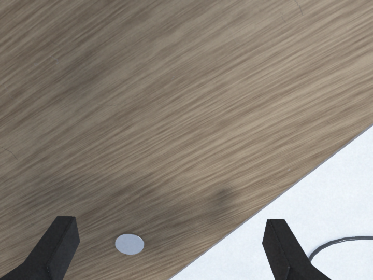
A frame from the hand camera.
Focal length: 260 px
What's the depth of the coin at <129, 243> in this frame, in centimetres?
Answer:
22.0
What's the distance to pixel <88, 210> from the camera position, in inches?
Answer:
8.1
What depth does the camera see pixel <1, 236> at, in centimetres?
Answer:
21.7
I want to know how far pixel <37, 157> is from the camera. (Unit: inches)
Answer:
7.2
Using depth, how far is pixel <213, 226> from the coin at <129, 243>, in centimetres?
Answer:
7.3
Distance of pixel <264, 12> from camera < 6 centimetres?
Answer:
no
